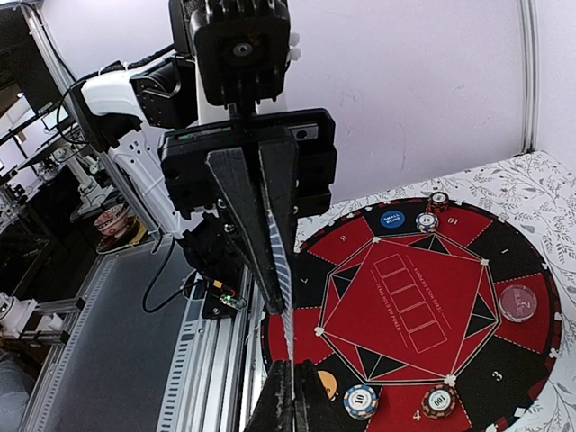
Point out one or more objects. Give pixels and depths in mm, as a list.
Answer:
- card (283, 288): 126 mm

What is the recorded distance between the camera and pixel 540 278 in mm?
355

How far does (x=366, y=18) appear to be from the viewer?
1.615 feet

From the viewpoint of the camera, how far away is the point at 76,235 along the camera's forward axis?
10.179 feet

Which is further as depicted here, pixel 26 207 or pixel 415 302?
pixel 26 207

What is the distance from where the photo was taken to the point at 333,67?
55.7 centimetres

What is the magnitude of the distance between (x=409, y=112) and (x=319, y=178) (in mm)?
521

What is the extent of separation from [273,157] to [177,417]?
451 mm

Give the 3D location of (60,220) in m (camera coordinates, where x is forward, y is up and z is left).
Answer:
(2.985, -0.068, 2.746)

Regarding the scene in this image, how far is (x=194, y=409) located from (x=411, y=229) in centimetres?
48.1

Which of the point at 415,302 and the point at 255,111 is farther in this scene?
the point at 415,302

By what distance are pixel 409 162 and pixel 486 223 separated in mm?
256

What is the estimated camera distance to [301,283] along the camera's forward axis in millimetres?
530

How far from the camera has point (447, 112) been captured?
1.963 ft

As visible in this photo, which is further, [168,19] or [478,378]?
[168,19]

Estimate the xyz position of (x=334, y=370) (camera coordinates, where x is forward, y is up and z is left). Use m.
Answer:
(0.384, -0.215, -0.062)

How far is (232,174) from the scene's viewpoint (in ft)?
0.460

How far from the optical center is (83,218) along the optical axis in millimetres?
1206
